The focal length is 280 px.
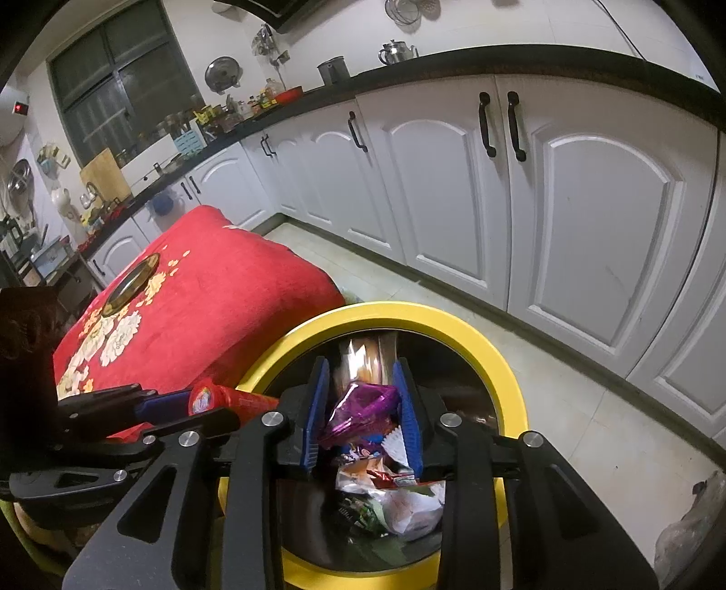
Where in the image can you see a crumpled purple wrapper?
(363, 406)

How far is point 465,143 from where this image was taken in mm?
461

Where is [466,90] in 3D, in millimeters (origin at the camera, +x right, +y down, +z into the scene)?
(187, -368, 369)

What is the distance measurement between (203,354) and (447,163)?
567mm

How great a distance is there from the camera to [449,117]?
0.441 metres

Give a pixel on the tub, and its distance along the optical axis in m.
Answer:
[241,400], 0.137 m

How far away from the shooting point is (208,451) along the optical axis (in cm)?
6.4

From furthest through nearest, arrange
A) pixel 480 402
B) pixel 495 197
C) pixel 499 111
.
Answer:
pixel 495 197 > pixel 499 111 > pixel 480 402

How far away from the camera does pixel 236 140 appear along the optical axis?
4.647 feet

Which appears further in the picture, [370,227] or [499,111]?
[370,227]

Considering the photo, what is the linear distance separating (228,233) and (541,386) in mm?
793

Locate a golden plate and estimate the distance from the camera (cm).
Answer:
(132, 286), 42.2 cm

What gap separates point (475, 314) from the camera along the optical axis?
0.836 meters

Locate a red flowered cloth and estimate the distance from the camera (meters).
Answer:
(204,282), 0.330 meters

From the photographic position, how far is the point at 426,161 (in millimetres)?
577

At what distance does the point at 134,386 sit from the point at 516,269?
687mm

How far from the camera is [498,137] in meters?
0.391

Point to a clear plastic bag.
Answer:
[694, 536]

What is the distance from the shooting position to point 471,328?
224 mm

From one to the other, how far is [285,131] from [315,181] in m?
0.261

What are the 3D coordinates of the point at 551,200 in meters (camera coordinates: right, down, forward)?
(0.339, -0.172, 0.390)

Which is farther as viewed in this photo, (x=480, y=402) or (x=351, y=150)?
(x=351, y=150)
